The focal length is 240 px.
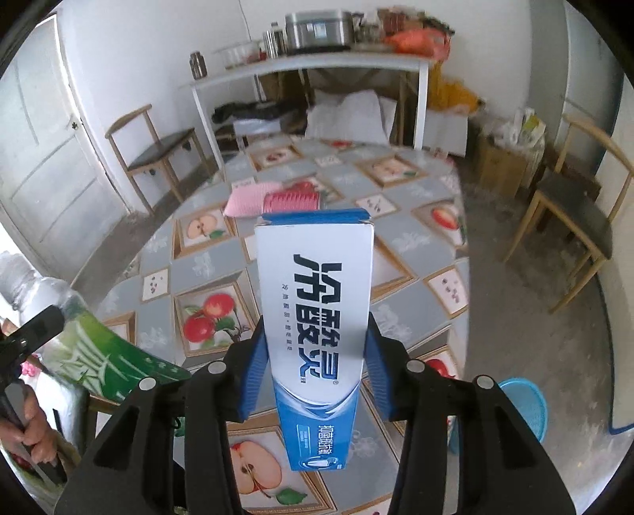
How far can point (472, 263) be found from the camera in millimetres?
882

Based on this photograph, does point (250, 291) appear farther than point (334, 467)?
Yes

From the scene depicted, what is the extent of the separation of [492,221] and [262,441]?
1343 mm

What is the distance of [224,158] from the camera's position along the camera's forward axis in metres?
1.729

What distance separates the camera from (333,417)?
11.5 centimetres

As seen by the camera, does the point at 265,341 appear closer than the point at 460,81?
Yes

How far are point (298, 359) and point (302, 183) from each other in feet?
1.472

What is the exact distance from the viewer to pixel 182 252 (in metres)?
0.403

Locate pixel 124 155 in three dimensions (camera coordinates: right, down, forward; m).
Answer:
(-1.234, -0.688, 1.114)

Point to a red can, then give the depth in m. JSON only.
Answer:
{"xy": [291, 198], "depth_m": 0.359}

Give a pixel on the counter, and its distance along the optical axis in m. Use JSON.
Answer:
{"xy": [416, 254], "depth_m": 0.338}

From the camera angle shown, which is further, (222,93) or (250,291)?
(222,93)

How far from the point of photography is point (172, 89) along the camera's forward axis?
3.960 ft

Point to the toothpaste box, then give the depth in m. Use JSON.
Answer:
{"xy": [315, 317], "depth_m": 0.098}

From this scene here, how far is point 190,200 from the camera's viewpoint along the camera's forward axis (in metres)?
0.516

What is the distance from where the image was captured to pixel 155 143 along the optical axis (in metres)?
1.260

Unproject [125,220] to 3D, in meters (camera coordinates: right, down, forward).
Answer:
(-1.481, -0.323, 1.470)

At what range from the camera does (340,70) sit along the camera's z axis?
1475 millimetres

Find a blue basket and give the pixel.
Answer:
(523,408)

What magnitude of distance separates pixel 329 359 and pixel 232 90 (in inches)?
84.29

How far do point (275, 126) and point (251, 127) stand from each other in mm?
152
